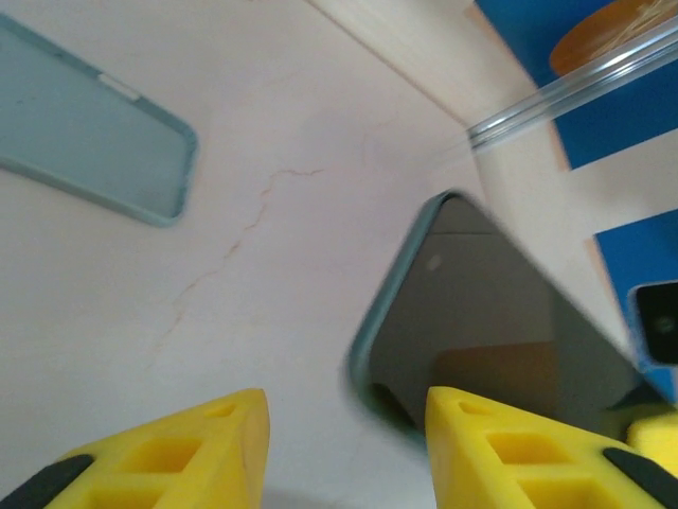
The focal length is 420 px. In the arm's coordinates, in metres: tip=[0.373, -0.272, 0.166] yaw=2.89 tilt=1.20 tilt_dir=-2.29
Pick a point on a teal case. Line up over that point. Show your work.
Teal case: pixel (78, 132)
Going straight down, the gripper lands at: (346, 409)
Error right in the picture ≈ -0.051 m
Error up in the picture ≈ 0.149 m
Picture right, in the arm's axes = (cos(yaw), sin(yaw)) = (cos(2.89), sin(2.89)) = (-0.969, 0.249)
Picture up, in the arm's axes = (-sin(yaw), cos(yaw)) = (-0.249, -0.969)
Move = error right × picture right + error up × picture up = -0.051 × (-0.969, 0.249) + 0.149 × (-0.249, -0.969) = (0.012, -0.157) m
Goal = tip + move = (0.373, -0.272) + (0.012, -0.157) = (0.385, -0.429) m
Length of the move = √(0.012² + (-0.157)²) = 0.157 m
Lined up already (within 0.02 m)? 0.157 ≥ 0.02, so no
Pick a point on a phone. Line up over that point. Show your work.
Phone: pixel (653, 301)
Going straight down, the gripper lands at: (346, 409)
Error right in the picture ≈ 0.175 m
Error up in the picture ≈ 0.067 m
Picture right, in the arm's axes = (cos(yaw), sin(yaw)) = (cos(2.89), sin(2.89)) = (-0.969, 0.249)
Picture up, in the arm's axes = (-sin(yaw), cos(yaw)) = (-0.249, -0.969)
Move = error right × picture right + error up × picture up = 0.175 × (-0.969, 0.249) + 0.067 × (-0.249, -0.969) = (-0.186, -0.021) m
Goal = tip + move = (0.373, -0.272) + (-0.186, -0.021) = (0.187, -0.293) m
Length of the move = √((-0.186)² + (-0.021)²) = 0.187 m
Lined up already (within 0.02 m)? 0.187 ≥ 0.02, so no
